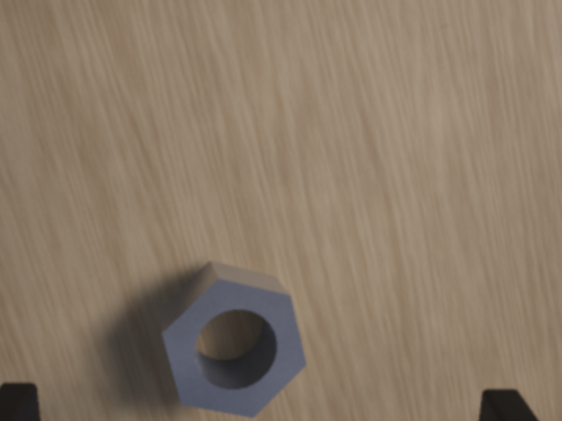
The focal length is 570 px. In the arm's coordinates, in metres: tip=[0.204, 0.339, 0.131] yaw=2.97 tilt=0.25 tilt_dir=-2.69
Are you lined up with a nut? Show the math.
Nut: at (245, 371)
Where the gripper would land: (218, 310)
Gap right in the image ~ 0.007 m
Gap up in the image ~ -0.016 m
Image right, in the arm's axes = (cos(yaw), sin(yaw)) = (cos(2.97), sin(2.97)) = (-0.985, 0.171)
Image up, in the arm's axes = (-sin(yaw), cos(yaw)) = (-0.171, -0.985)
Move = gap right * image right + gap up * image up = 0.007 * (-0.985, 0.171) + (-0.016) * (-0.171, -0.985) = (-0.004, 0.017) m
New position = tip + move = (0.204, 0.339) + (-0.004, 0.017) = (0.200, 0.356) m
Length of the move = sqrt((-0.004)**2 + 0.017**2) = 0.017 m
Lined up (within 0.02 m)? 0.017 < 0.02, so yes
